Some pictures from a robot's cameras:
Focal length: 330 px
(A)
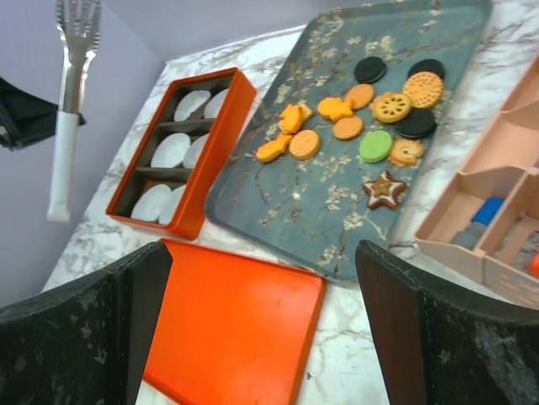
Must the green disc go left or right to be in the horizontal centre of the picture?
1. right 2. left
2
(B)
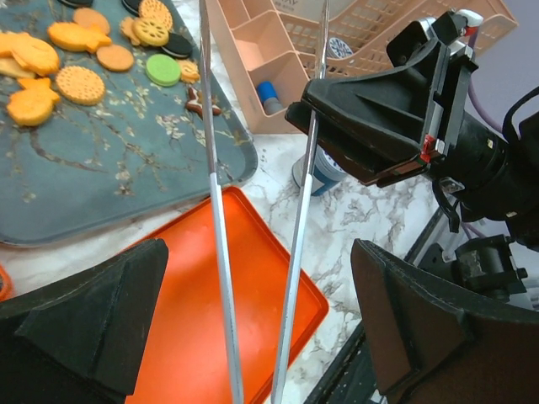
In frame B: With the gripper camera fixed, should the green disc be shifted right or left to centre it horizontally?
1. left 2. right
2
